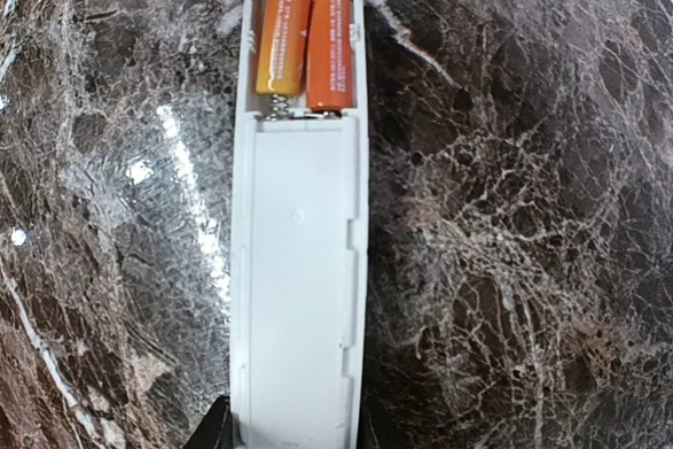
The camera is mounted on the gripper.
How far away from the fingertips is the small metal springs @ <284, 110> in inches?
3.0 inches
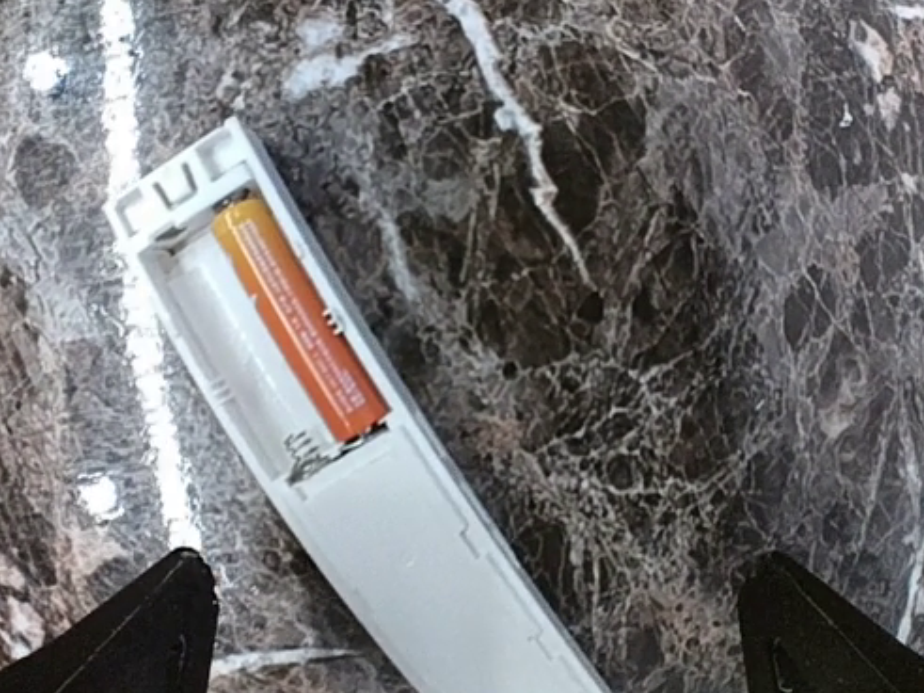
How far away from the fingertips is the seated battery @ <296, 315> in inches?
2.1 inches
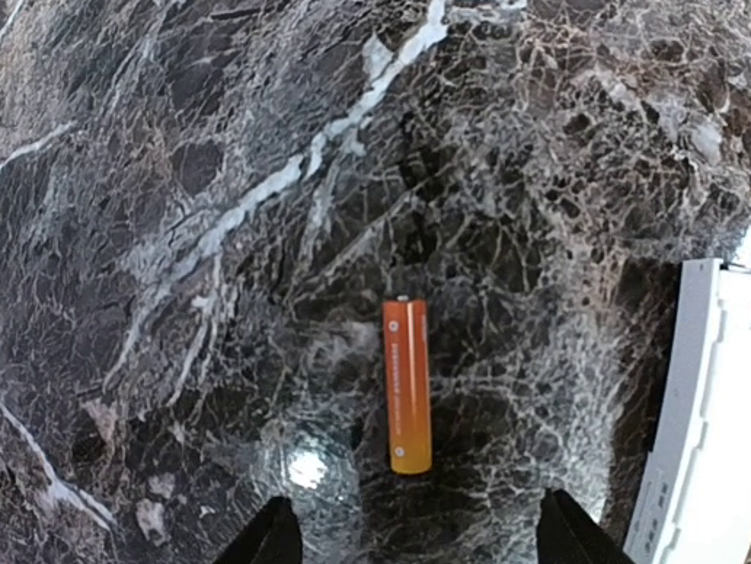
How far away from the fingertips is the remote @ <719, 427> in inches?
2.8 inches
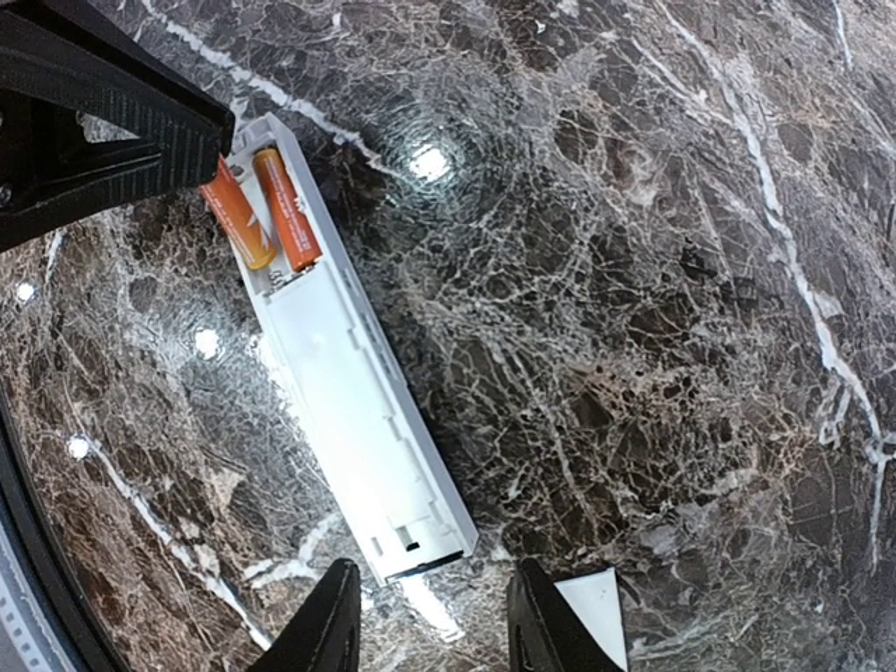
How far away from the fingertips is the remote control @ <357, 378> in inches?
2.2 inches
